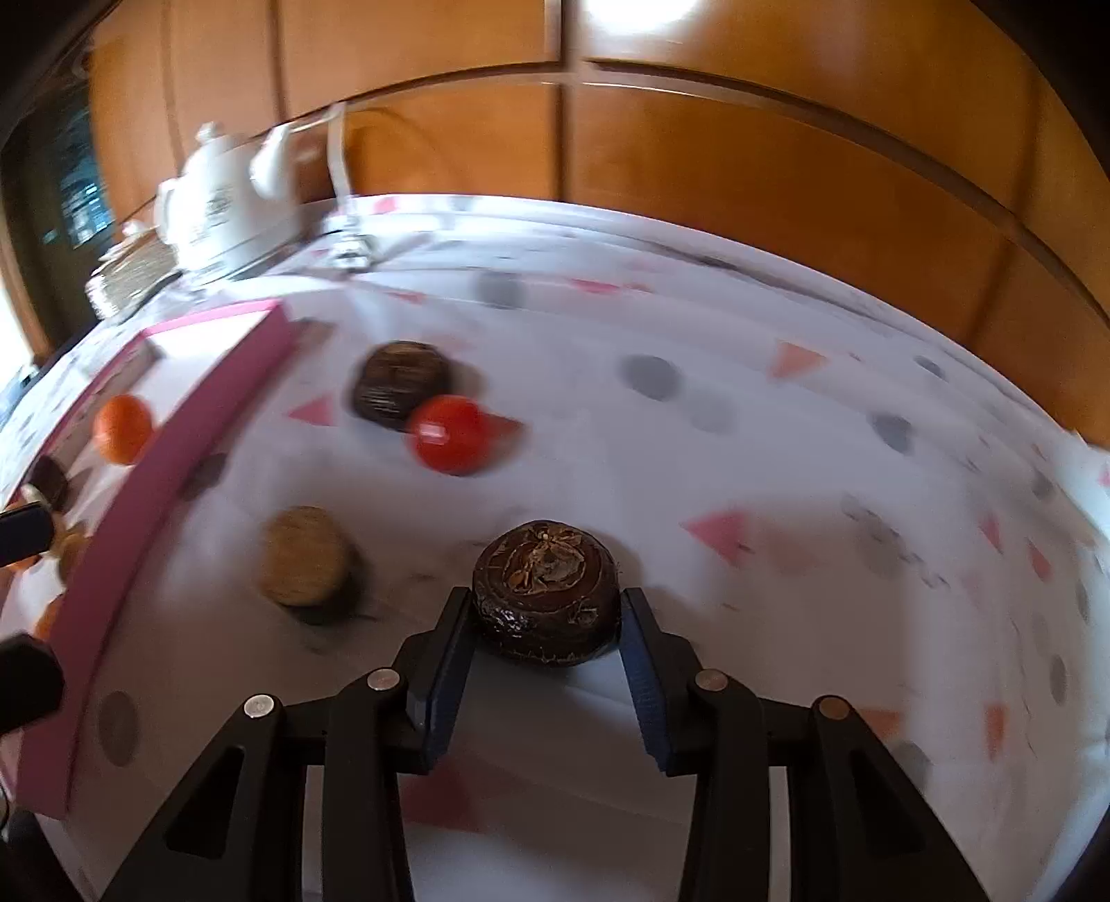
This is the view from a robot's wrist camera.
Turn the image a quarter turn counterclockwise. Which of the small red tomato at [449, 427] or the dark brown round fruit at [545, 581] would then be further left?
The small red tomato
Is the list [the dark brown round fruit at [545, 581], the white kettle at [229, 208]] already sorted by image x from smallest to largest, with x growing rightward?
No
Which of the image's two halves, right or left, should you print if you want the white kettle at [229, 208] out of the print?
Right
